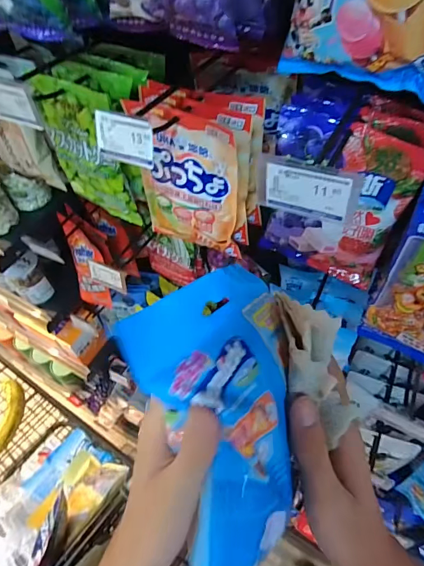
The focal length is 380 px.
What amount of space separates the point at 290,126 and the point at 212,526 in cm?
37.1

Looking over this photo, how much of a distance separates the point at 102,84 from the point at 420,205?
15.58 inches

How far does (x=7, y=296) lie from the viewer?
3.275ft

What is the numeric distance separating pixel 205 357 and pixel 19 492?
80.9cm

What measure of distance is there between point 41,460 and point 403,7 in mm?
1001

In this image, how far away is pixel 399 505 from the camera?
38.80 inches

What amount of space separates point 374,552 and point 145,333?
8.37 inches

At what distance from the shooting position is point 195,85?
0.545m

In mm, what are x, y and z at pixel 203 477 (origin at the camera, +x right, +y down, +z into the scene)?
(-5, 113, 223)

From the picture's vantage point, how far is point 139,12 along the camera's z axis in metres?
0.358

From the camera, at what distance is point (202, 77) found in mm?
538

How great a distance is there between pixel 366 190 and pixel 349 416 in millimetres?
260

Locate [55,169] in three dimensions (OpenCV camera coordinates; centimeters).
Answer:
(-25.1, -18.3, 60.9)

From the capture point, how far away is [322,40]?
0.337 metres

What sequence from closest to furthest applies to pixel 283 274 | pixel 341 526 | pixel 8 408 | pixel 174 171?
pixel 341 526 → pixel 174 171 → pixel 283 274 → pixel 8 408

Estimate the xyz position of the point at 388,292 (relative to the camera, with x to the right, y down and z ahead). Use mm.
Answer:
(207, 11, 447)

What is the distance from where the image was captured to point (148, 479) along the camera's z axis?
0.240m

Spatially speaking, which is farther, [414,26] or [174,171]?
[174,171]

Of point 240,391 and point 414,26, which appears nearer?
point 240,391

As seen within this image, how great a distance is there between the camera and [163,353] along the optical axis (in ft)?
0.684

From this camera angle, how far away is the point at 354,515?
0.809 ft

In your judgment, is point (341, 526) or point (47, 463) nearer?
point (341, 526)

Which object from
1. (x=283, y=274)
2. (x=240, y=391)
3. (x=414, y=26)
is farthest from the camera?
(x=283, y=274)
